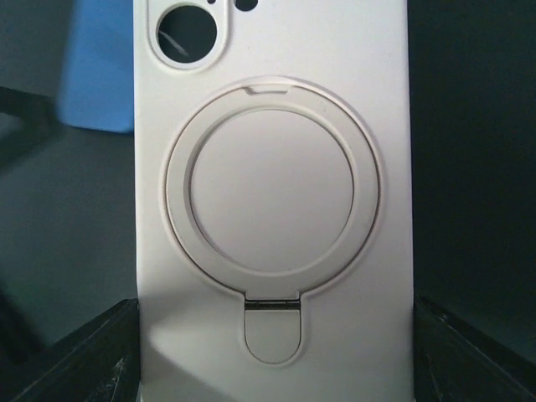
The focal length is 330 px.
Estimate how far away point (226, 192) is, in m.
0.085
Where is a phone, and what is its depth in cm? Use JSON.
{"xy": [272, 130], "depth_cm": 8.5}
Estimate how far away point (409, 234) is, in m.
0.085
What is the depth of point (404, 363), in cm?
8.4
